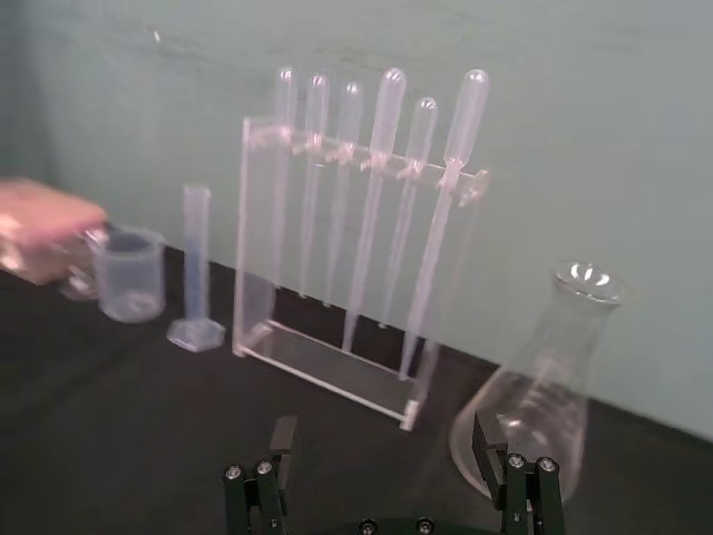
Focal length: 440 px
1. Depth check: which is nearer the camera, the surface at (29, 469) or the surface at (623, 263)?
surface at (29, 469)
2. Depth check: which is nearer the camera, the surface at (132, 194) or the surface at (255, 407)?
surface at (255, 407)
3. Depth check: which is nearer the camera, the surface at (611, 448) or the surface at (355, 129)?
surface at (355, 129)
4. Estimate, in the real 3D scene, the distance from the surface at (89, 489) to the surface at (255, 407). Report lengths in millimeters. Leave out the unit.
109
